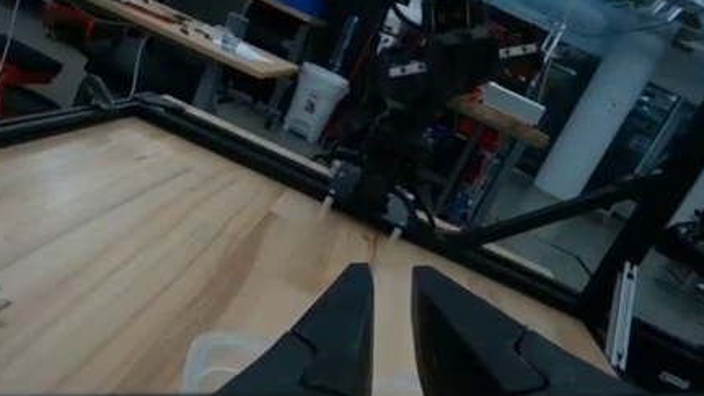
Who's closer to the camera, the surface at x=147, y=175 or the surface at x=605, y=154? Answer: the surface at x=147, y=175
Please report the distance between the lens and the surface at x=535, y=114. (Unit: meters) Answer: about 2.38 m
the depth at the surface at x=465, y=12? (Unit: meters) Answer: about 0.59 m
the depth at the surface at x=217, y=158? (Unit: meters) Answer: about 0.75 m
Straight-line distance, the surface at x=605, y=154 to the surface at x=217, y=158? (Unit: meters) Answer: about 4.68 m
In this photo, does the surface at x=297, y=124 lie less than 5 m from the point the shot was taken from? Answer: yes
